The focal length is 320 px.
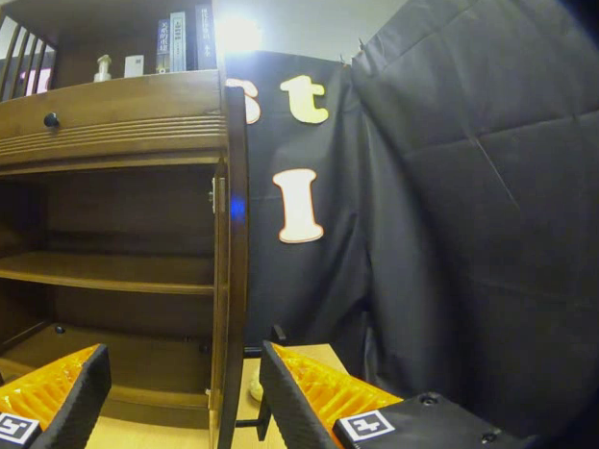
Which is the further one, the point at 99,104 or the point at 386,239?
the point at 386,239

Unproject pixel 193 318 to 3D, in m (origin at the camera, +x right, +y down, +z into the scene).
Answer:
(-0.289, 0.314, 0.817)

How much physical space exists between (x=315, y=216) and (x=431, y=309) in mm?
599

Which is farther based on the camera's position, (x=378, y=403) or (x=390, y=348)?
(x=390, y=348)

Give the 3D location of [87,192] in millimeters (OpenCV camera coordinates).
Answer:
(-584, -104, 711)

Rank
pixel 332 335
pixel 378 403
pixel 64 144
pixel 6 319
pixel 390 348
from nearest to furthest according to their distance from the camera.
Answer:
pixel 378 403 < pixel 64 144 < pixel 6 319 < pixel 390 348 < pixel 332 335

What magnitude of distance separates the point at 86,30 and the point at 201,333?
43.84 inches

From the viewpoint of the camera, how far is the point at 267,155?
1.19m

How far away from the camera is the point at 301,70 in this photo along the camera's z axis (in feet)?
4.18

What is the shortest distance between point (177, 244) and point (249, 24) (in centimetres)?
124.9

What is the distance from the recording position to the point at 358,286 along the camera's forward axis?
47.47 inches

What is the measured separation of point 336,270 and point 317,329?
283 millimetres

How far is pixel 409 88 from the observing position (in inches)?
35.90

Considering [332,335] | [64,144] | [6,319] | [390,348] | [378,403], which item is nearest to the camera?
[378,403]

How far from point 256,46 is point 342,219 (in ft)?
3.16

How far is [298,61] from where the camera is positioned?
4.186ft

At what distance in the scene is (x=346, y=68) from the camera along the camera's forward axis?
1.31 metres

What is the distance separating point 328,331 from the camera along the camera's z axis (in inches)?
48.55

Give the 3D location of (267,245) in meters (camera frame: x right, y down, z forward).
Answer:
(-0.119, 0.091, 1.173)

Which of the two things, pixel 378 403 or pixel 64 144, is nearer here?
pixel 378 403

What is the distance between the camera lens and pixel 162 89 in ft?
1.31

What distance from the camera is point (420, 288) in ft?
3.07

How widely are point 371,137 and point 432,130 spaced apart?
0.40 meters
